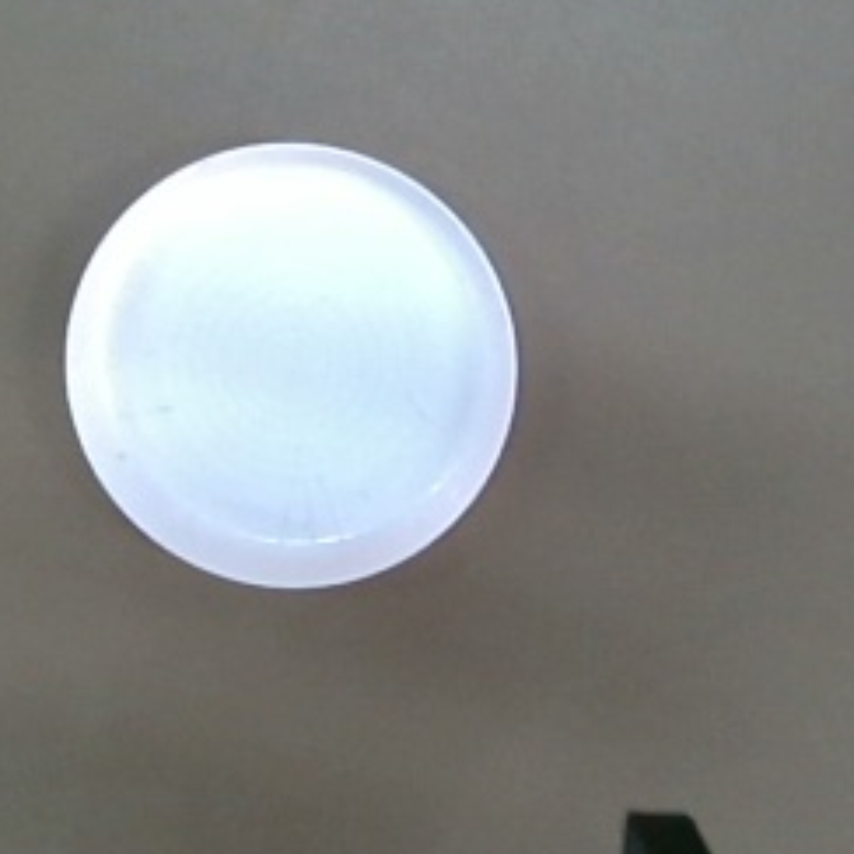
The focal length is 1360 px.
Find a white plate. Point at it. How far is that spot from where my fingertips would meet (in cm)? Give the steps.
Where the fingertips would meet: pixel (237, 845), depth: about 16.4 cm
White plate: pixel (288, 365), depth: about 56.4 cm
Forward = object depth - fingertip depth = 56.4 - 16.4 = 40.0 cm
Right of the fingertips: about -0.5 cm
Down from the fingertips: about -5.4 cm
Total distance = sqrt(forward^2 + right^2 + down^2) = sqrt(40.0^2 + (-0.5)^2 + (-5.4)^2) = 40.4 cm
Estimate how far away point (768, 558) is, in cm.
57.0
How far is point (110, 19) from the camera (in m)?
0.554
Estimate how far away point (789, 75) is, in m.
0.538
